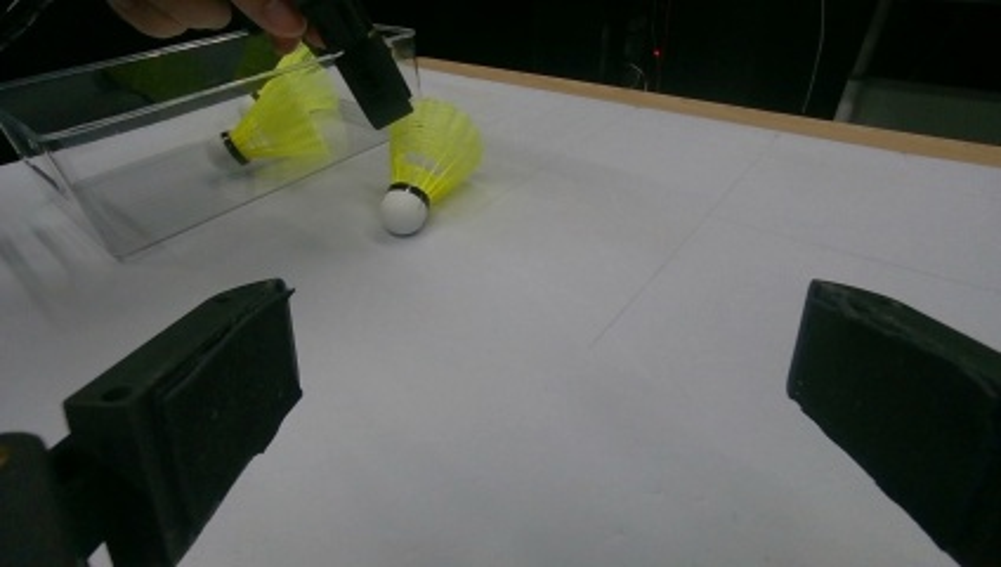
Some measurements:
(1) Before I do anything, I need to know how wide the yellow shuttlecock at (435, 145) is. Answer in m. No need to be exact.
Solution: approximately 0.05 meters
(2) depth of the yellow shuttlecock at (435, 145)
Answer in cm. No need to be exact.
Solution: approximately 30 centimeters
